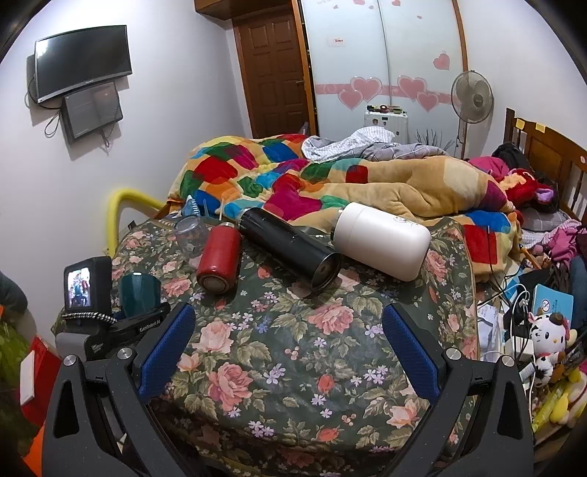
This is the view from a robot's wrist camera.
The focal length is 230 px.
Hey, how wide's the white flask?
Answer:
~79 millimeters.
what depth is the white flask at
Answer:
~283 millimeters.
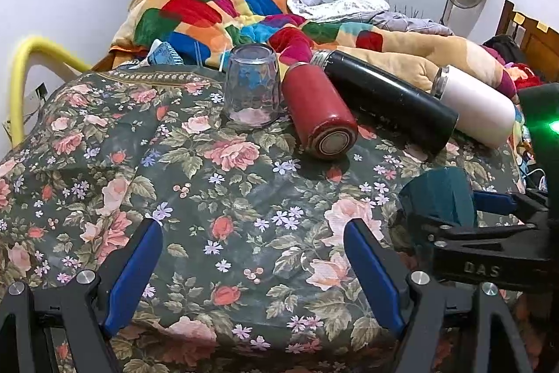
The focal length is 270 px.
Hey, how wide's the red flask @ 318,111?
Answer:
~59 millimeters.
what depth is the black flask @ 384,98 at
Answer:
~296 millimeters.
